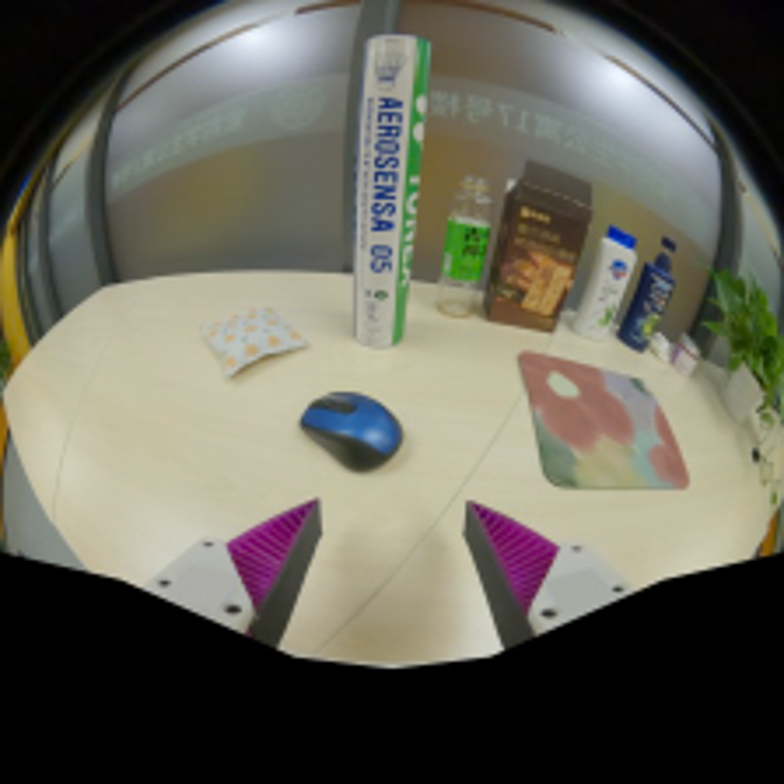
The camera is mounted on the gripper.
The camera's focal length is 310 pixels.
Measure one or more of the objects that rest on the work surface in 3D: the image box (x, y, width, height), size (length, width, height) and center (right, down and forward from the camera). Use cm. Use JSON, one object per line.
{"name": "blue computer mouse", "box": [301, 392, 101, 80], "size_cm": [8.3, 5.1, 3.5], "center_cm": [-3.5, 3.3, 25.6]}

